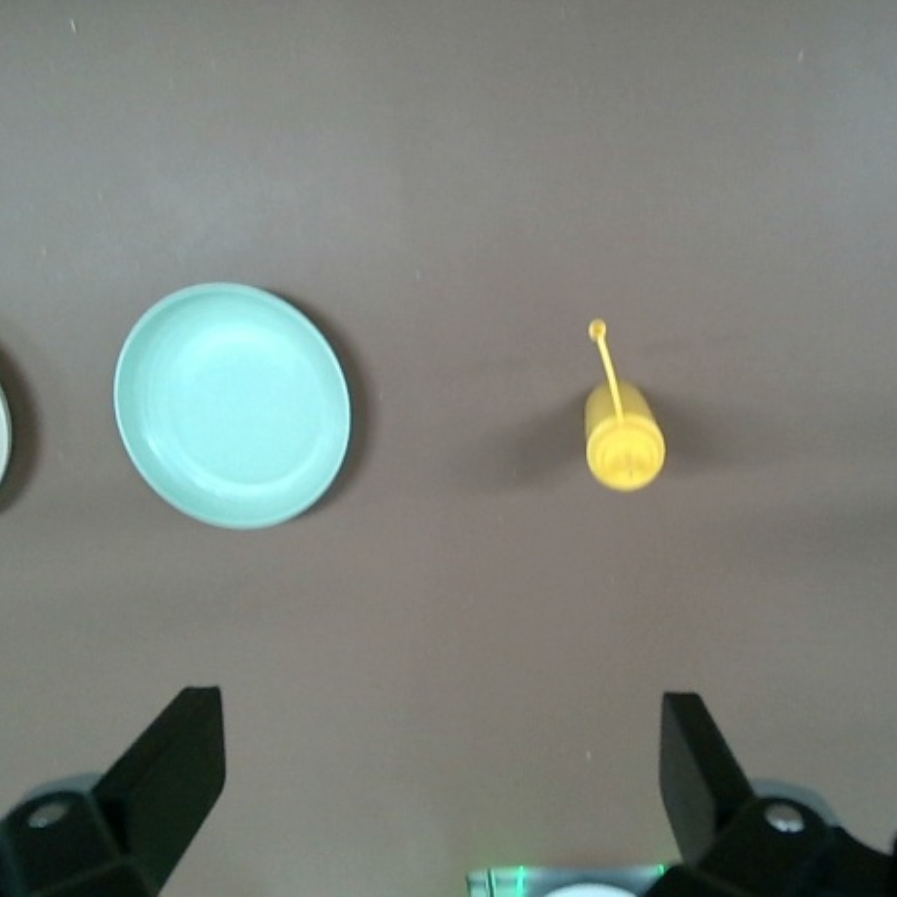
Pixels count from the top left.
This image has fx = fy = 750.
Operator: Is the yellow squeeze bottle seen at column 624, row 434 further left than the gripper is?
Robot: no
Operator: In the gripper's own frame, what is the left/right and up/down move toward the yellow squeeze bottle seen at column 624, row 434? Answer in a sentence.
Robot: The sideways and vertical offset from the gripper's axis to the yellow squeeze bottle seen at column 624, row 434 is 8.8 cm right and 2.8 cm up.
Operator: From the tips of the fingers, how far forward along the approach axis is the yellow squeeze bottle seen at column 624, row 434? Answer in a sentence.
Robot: The forward offset of the yellow squeeze bottle seen at column 624, row 434 from the gripper's fingertips along the gripper's axis is 28.6 cm.
